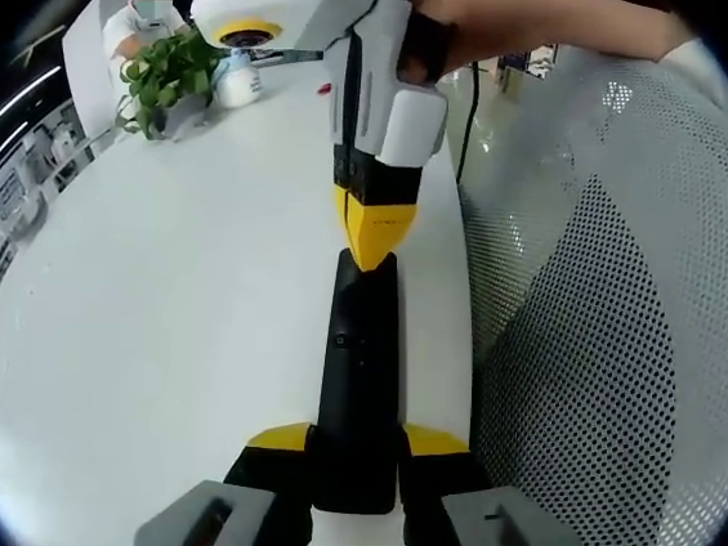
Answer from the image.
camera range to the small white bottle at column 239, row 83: 0.45 m
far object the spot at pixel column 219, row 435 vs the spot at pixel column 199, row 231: the spot at pixel column 199, row 231
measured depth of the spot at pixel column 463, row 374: 0.13 m
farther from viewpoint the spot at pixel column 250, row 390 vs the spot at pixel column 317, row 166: the spot at pixel column 317, row 166
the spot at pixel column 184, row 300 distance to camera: 0.17 m
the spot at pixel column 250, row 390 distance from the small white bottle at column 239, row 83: 0.63 m
